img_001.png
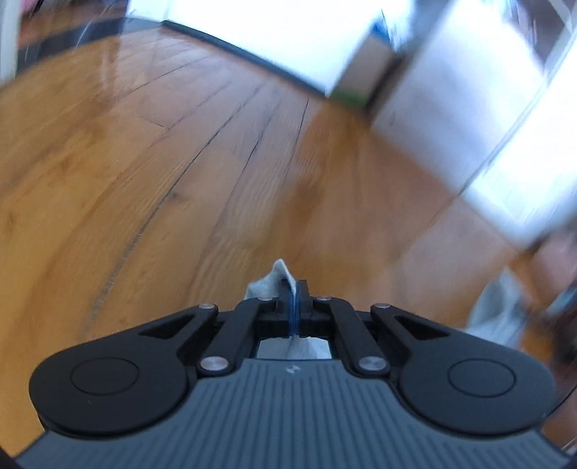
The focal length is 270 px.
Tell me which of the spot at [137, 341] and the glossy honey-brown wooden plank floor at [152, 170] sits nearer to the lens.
spot at [137, 341]
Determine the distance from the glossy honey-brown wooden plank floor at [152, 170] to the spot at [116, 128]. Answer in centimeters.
8.7
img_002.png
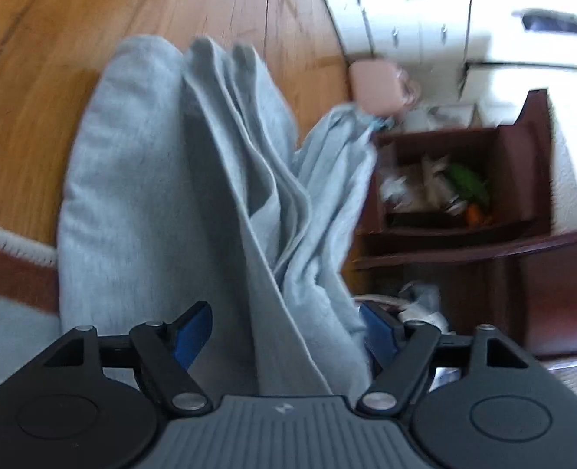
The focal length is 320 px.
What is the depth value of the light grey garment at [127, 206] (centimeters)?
14.8
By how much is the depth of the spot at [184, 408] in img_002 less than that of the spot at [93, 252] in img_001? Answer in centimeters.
11.9
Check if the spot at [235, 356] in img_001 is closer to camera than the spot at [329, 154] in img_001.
Yes
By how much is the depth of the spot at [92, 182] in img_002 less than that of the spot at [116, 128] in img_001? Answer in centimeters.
12.7
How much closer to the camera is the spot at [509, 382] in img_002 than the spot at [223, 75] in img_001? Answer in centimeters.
41.8
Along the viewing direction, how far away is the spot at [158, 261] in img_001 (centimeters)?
21.0
